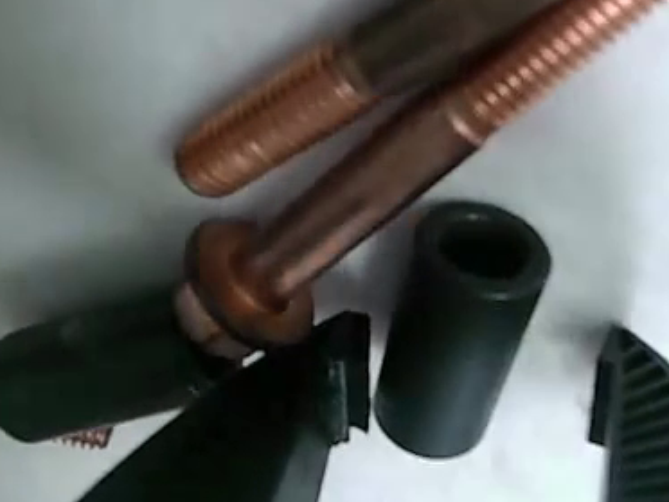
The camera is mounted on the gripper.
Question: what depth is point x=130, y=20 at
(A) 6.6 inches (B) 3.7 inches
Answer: (B) 3.7 inches

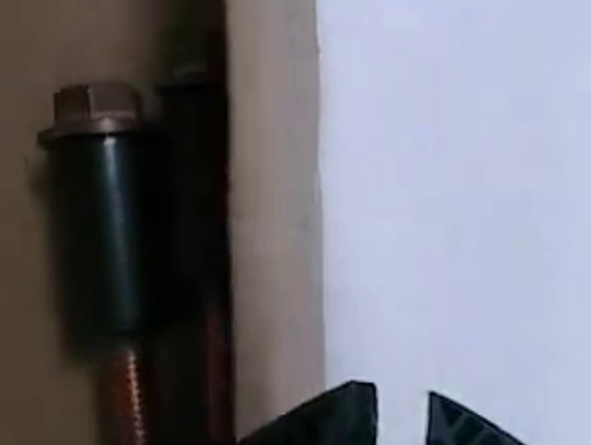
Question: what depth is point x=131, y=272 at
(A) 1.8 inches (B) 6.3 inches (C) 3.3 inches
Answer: (B) 6.3 inches

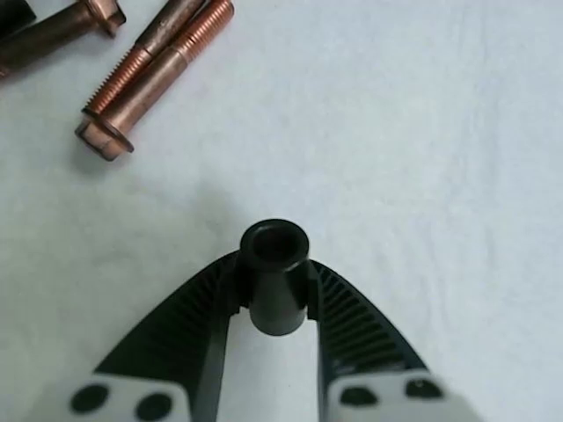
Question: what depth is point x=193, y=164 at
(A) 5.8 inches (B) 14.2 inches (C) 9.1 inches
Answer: (A) 5.8 inches

